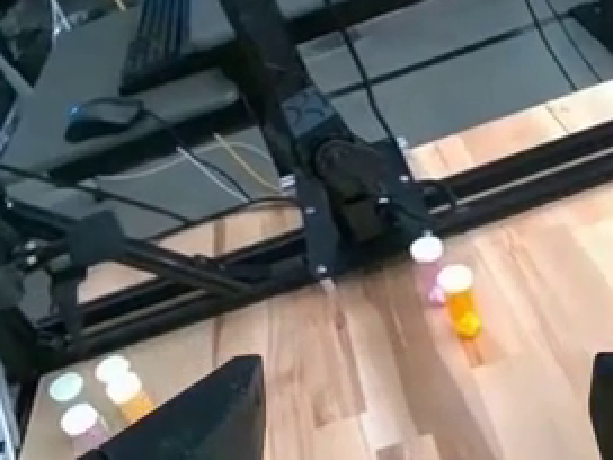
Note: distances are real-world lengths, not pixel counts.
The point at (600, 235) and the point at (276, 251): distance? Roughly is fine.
320 mm.

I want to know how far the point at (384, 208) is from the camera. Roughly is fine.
699 mm.

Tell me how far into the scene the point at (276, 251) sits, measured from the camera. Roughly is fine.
760 mm.

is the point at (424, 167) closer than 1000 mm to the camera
Yes.

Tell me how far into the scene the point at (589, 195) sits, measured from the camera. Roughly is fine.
691 mm.

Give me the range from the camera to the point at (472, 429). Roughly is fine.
524 mm.

